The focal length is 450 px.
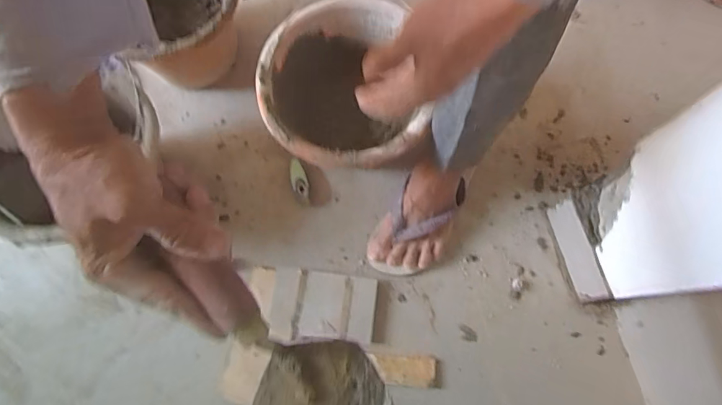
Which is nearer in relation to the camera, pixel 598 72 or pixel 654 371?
pixel 654 371

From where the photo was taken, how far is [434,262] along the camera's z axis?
2.291 ft

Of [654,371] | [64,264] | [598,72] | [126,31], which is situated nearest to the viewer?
[126,31]

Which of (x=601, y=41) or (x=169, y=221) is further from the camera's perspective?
(x=601, y=41)

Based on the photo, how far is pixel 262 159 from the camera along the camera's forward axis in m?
0.752

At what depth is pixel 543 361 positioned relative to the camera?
0.659 metres

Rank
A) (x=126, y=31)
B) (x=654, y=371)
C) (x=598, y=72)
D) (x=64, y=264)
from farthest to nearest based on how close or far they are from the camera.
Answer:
(x=598, y=72) > (x=64, y=264) > (x=654, y=371) > (x=126, y=31)

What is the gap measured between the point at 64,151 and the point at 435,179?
1.548 feet

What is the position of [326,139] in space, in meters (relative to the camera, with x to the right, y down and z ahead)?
(-0.055, -0.100, 0.713)

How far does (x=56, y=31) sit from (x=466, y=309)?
0.601 metres

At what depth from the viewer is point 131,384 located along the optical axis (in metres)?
0.649

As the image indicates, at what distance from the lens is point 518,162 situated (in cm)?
74.0

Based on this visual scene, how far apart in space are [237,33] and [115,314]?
1.658 ft

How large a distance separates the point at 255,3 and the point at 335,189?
38.4 centimetres

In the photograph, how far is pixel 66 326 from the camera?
681 mm

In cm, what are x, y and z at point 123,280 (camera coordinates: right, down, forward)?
(-14.0, 4.6, 26.5)

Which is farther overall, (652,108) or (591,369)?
(652,108)

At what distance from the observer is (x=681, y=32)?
0.785 meters

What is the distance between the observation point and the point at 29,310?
27.33 inches

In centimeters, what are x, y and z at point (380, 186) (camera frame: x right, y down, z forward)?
(3.2, -2.7, 73.3)

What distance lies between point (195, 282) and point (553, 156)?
641mm

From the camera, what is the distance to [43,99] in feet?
0.802

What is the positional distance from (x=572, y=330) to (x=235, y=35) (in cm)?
73.3
